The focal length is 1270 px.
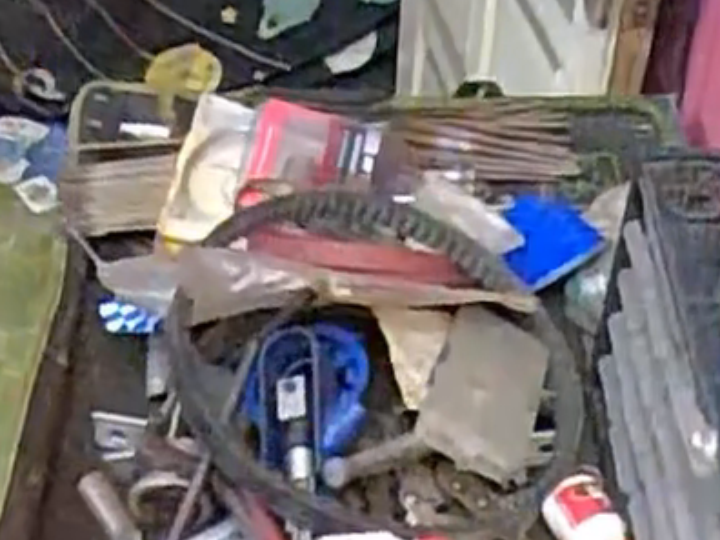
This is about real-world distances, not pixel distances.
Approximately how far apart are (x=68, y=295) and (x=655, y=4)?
0.556 m

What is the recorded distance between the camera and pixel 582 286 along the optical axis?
2.996 feet

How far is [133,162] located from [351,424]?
1.217ft

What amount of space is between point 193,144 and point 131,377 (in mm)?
216

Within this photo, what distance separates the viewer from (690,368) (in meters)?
0.627

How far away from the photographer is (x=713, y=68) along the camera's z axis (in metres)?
1.037

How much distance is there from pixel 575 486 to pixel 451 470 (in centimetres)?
7.9

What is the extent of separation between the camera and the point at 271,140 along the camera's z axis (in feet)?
3.391

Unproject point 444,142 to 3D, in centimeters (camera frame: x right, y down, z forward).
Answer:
(7.1, -10.5, 104.9)

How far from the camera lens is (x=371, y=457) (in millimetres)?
730

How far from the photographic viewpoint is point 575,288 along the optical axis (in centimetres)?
91.9

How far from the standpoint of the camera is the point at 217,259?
2.451 feet

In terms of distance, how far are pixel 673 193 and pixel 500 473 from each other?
18.8 centimetres

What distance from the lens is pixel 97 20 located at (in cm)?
229.9

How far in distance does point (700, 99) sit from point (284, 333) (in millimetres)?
465

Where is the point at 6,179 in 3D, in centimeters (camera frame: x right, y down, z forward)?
(-59.3, -15.3, 215.8)

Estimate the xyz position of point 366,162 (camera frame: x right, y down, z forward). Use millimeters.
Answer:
(6, -86, 1011)

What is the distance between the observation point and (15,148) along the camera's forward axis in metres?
2.167
